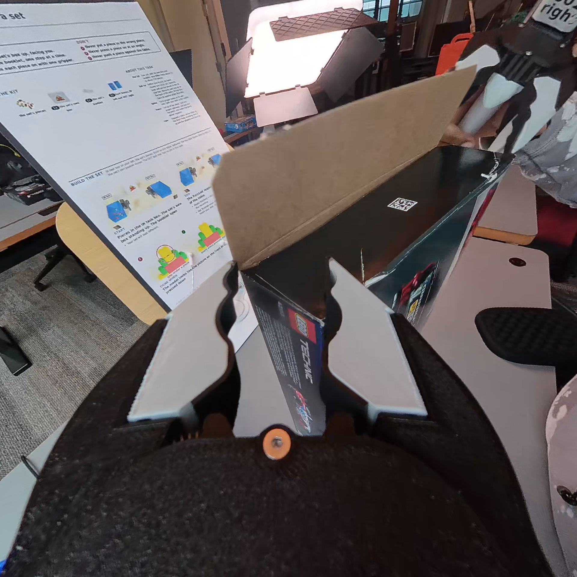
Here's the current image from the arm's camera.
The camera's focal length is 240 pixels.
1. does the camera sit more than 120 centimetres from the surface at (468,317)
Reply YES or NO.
NO
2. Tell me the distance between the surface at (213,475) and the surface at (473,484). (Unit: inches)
Roughly 2.1 inches in a straight line.
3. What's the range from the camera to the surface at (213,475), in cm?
Its depth is about 4.7 centimetres.
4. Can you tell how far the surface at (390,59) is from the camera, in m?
3.350 metres from the camera.
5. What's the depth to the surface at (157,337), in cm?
8.3 centimetres from the camera.
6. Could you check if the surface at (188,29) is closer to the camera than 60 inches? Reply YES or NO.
NO
